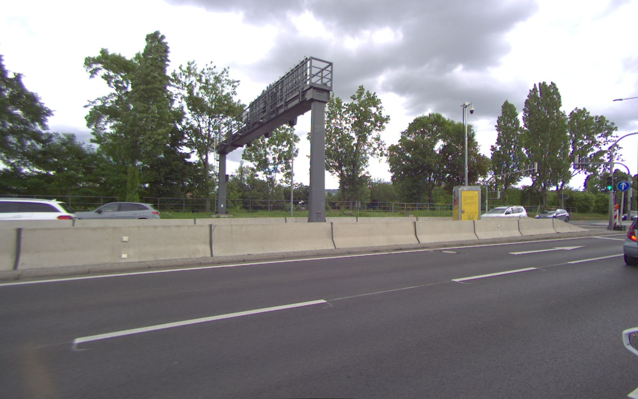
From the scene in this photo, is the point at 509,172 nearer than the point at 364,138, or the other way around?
the point at 364,138

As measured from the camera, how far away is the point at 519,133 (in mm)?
46349

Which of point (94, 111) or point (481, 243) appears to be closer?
point (481, 243)

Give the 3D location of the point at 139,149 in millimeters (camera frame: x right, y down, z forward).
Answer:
(-13090, -3624, 23502)

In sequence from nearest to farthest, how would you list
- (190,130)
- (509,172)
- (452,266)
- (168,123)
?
(452,266) < (168,123) < (190,130) < (509,172)

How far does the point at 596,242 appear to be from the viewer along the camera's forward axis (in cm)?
1287

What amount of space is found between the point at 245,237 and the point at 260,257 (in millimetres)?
764

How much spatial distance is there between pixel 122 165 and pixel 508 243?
94.4ft

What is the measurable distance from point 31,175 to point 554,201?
7885 cm

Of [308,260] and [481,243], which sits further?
[481,243]

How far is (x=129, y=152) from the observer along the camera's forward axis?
23.2 m

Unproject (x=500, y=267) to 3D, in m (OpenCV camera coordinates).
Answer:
(4.16, 1.46, 7.59)

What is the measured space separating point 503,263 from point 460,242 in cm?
368

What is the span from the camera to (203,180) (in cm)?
3380

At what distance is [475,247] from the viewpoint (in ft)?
35.5

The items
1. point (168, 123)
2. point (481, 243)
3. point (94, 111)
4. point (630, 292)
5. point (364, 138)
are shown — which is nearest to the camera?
point (630, 292)

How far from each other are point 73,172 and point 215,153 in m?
11.1

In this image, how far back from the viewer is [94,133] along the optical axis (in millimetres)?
29585

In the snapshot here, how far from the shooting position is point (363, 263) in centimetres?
770

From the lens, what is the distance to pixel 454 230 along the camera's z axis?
12774 mm

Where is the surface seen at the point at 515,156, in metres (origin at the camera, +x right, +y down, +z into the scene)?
(27.26, -6.13, 45.94)

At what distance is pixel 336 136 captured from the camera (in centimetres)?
3763

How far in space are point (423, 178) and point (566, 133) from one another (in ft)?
118
